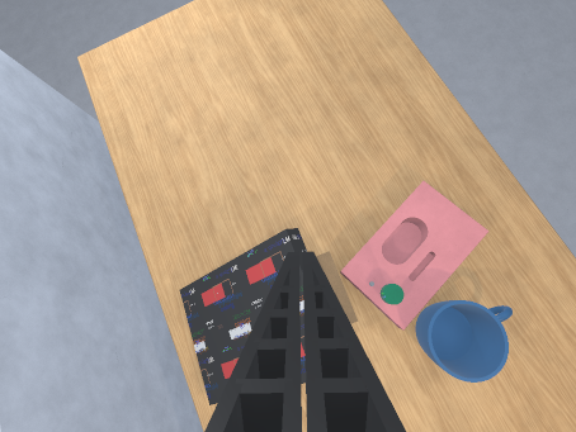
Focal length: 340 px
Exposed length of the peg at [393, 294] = 2.7 centimeters
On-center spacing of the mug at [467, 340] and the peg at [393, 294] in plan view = 9.9 centimeters
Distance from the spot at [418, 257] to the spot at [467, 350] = 15.3 centimeters
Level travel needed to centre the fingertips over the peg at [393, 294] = 9.5 centimeters
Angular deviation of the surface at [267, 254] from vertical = 57°
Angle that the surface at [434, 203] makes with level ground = 0°
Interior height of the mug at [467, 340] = 8.9 centimeters
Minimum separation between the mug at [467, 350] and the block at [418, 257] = 0.6 centimeters
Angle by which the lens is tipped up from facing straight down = 15°
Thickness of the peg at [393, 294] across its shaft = 2.9 centimeters
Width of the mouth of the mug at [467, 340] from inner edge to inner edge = 8.7 centimeters
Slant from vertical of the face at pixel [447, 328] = 90°
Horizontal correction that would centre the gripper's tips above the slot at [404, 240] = 13.8 centimeters
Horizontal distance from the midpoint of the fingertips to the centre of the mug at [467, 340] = 18.9 centimeters
